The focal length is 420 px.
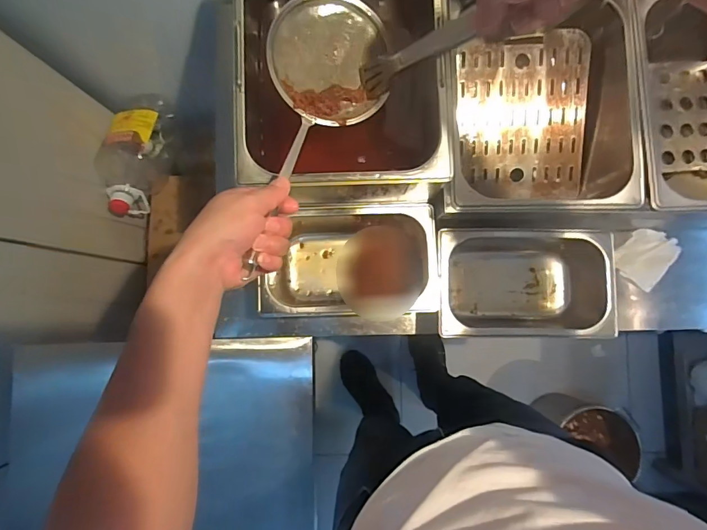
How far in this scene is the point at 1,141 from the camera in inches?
30.11

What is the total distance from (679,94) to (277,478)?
957mm

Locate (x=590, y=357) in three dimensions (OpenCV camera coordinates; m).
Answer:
(0.837, 0.328, 1.484)

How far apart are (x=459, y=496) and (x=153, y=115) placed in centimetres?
109.0

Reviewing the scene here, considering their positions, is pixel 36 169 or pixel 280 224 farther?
pixel 36 169

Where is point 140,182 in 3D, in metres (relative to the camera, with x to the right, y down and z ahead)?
(-0.588, -0.229, 1.162)

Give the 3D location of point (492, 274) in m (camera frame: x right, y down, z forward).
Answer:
(0.237, 0.016, 0.719)

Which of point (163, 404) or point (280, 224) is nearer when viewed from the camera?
point (163, 404)

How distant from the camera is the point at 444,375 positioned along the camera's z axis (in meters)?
1.41

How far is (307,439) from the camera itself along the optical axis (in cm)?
70.7

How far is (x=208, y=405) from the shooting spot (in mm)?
706

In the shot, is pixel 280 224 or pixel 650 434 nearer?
pixel 280 224

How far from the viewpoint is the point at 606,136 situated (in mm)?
668

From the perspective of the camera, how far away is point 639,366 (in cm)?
147.7

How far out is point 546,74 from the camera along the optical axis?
661mm

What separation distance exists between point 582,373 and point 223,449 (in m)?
1.31

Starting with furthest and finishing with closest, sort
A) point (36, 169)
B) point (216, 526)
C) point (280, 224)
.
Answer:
point (36, 169) → point (216, 526) → point (280, 224)

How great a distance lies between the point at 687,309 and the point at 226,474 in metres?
1.38

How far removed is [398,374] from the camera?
1.49m

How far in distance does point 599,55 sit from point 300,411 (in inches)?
29.04

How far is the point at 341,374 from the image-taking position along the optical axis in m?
1.42

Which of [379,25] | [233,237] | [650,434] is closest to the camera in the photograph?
[233,237]

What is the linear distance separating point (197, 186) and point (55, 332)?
0.48m
